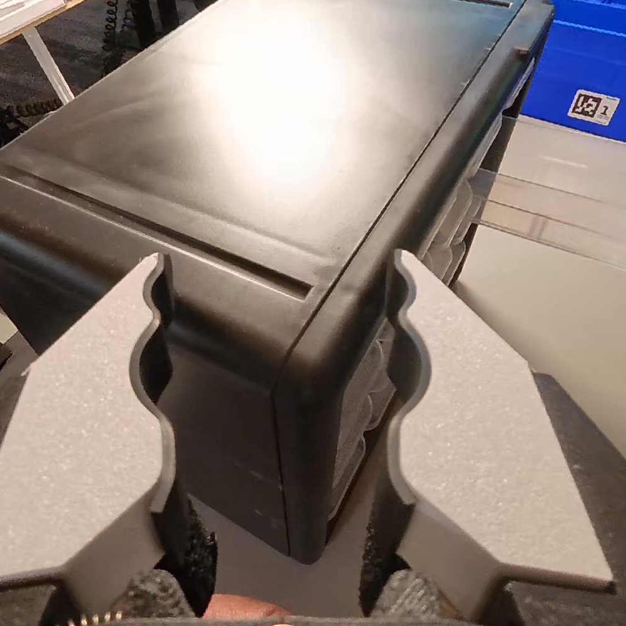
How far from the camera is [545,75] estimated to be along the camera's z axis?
542 mm

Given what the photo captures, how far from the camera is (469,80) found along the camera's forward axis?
21.5cm

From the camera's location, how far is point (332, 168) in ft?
0.59

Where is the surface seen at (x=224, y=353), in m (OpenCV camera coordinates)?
(-0.026, 0.011, 0.139)

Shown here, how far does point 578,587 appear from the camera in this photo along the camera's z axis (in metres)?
0.06

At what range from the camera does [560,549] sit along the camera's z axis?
6.6cm

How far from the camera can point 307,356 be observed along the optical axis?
0.13 meters

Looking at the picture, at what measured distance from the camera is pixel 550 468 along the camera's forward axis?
0.252 feet

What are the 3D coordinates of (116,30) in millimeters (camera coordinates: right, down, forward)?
(-968, -1368, 2396)

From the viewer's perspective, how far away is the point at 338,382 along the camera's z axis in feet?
0.45

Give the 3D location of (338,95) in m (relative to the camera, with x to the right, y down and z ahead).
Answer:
(0.009, -0.088, 0.206)

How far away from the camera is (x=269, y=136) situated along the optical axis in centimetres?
19.0
